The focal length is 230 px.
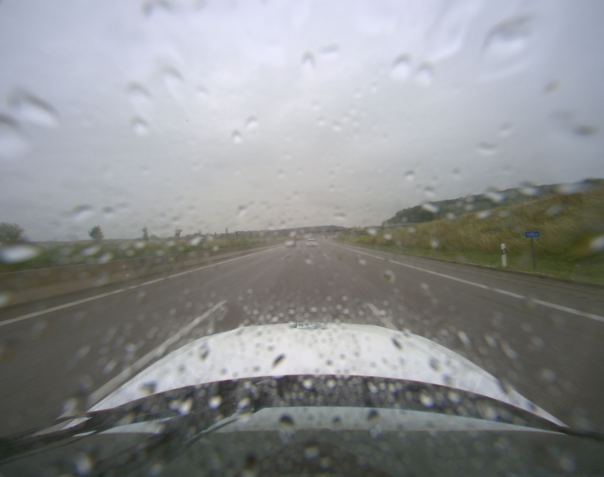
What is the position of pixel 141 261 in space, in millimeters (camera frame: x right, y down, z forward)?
(-7009, 1008, 9588)

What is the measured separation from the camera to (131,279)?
28.5 ft

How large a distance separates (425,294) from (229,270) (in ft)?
28.1

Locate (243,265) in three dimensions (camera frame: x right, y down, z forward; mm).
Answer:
(-3714, 1634, 13296)

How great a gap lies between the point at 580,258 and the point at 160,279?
17.5m

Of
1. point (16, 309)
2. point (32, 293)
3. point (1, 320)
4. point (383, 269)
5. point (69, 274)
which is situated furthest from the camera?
point (383, 269)

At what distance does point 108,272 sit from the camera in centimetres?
795

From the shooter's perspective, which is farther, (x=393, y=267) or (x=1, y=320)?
(x=393, y=267)

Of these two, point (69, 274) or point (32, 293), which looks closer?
point (32, 293)

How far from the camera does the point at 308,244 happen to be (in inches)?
1477

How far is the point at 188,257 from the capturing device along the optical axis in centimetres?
1323

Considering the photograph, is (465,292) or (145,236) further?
(145,236)

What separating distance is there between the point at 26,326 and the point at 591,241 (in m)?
18.6

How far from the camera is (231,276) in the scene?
918 cm

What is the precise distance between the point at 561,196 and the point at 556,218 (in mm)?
2519

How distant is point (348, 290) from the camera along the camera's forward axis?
6.47m

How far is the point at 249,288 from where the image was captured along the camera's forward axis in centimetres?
696

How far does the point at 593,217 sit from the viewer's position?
10.8 m

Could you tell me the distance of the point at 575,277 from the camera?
7.48m

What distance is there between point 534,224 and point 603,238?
434 centimetres

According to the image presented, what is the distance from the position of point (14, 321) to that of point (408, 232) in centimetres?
3390

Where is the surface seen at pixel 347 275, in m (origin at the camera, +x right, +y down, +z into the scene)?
(1.67, 1.53, 9.08)

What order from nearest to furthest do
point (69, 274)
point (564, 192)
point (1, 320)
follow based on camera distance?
1. point (1, 320)
2. point (69, 274)
3. point (564, 192)
